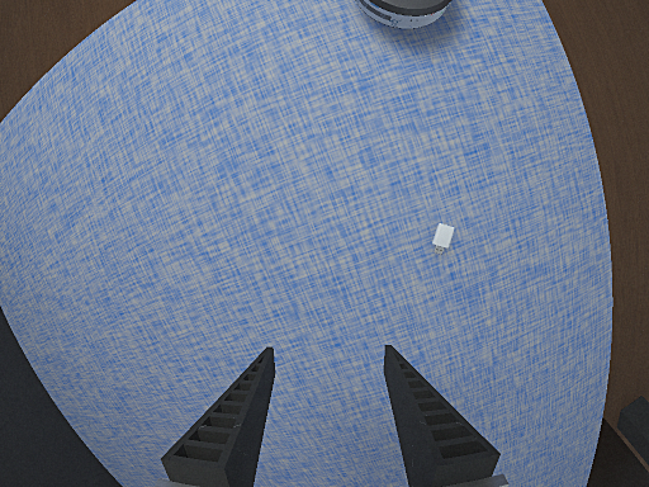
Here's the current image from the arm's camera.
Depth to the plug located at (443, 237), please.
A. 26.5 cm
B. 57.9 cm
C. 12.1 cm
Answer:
A
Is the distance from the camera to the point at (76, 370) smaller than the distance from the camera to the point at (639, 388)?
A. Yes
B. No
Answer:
A
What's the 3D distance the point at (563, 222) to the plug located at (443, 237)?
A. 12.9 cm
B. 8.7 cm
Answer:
A
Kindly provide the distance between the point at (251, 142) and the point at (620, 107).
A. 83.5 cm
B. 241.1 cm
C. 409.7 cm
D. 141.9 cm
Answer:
D
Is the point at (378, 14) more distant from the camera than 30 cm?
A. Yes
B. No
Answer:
B
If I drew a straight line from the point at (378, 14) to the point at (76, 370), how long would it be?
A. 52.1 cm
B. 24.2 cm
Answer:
A
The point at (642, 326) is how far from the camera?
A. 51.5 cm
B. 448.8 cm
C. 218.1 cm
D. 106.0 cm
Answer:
D
